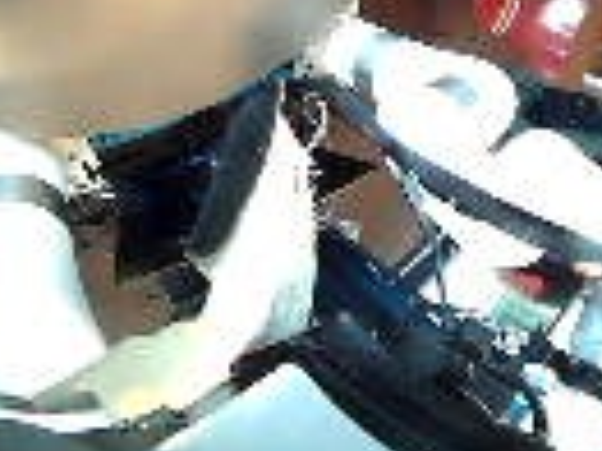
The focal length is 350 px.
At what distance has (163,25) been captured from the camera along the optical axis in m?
0.32

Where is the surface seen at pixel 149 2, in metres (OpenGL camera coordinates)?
(-0.162, 0.192, -0.295)

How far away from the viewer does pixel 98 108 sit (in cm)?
35.9

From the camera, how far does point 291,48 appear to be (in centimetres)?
41.4

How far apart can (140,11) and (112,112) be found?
0.12m

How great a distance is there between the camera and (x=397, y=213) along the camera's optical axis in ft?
9.23

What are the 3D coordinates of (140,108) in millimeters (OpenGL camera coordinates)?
(-181, 108, -381)

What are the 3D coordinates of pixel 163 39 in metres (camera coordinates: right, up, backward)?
(-0.152, 0.171, -0.331)

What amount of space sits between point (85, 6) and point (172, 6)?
90 millimetres

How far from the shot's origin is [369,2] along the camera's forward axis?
4.215ft

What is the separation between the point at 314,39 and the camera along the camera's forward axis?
422 millimetres

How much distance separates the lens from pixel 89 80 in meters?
0.33

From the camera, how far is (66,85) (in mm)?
324

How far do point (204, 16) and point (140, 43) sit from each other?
7.5 centimetres

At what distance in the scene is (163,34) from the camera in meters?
0.33

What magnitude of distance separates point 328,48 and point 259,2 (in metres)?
0.14
